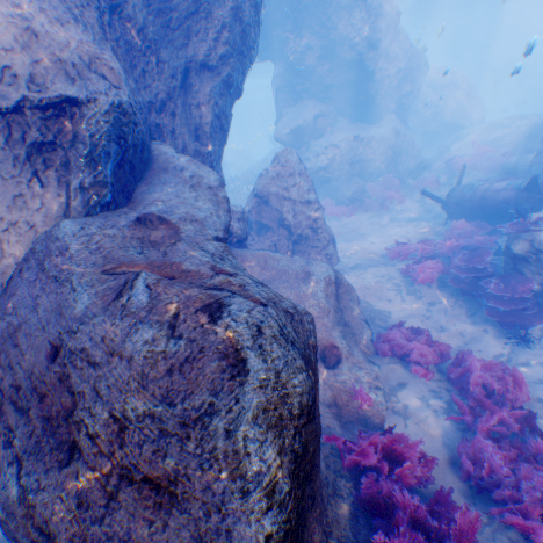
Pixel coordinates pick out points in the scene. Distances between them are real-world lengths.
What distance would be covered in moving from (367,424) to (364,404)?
1.03 ft

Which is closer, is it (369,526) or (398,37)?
(369,526)

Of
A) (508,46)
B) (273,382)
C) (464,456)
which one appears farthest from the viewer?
(508,46)

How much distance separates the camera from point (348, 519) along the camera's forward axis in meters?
3.66

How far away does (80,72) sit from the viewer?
16.3 feet

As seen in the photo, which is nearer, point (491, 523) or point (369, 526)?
point (369, 526)

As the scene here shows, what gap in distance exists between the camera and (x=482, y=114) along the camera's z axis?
27.2 meters

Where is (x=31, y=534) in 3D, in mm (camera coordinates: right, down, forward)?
(-1600, 1760, 2479)

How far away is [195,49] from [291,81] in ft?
46.7

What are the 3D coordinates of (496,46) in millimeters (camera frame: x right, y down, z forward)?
(28165, -28082, 46563)

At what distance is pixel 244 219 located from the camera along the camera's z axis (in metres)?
9.14

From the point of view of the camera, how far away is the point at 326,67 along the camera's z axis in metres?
19.9

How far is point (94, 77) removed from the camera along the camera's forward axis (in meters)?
5.06

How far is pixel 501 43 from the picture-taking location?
4628cm

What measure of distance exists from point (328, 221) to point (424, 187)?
6430 mm

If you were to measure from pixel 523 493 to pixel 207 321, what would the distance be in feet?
15.1

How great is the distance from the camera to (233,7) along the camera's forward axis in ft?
27.5

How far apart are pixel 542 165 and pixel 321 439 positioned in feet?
44.4

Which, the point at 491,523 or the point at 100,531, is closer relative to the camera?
the point at 100,531

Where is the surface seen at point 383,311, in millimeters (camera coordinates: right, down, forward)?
(3104, 1119, 10195)

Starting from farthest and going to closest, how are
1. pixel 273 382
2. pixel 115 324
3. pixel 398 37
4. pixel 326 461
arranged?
pixel 398 37
pixel 326 461
pixel 115 324
pixel 273 382

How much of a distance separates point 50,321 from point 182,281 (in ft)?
4.01

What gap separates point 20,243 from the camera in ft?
14.6
